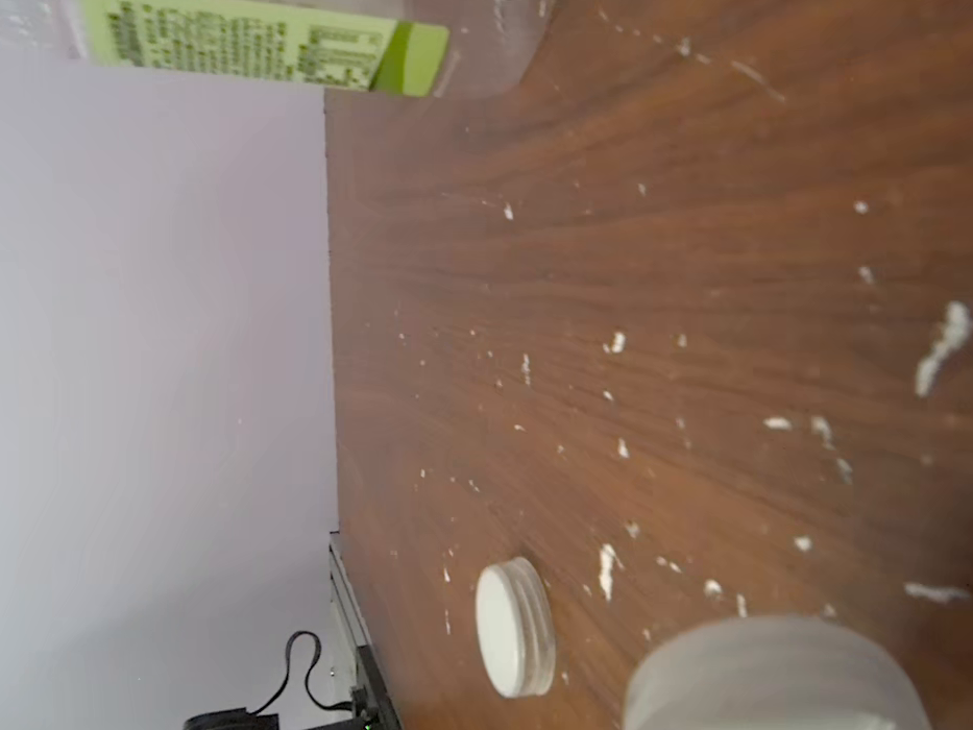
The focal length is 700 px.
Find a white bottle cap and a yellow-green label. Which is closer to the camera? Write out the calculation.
White bottle cap: at (511, 607), depth: about 22.1 cm
Yellow-green label: at (213, 33), depth: about 18.1 cm
Depths: 18.1 < 22.1
Closer to the camera: yellow-green label
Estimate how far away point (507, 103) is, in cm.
22.7
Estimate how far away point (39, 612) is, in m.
0.628
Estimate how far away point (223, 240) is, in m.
0.645
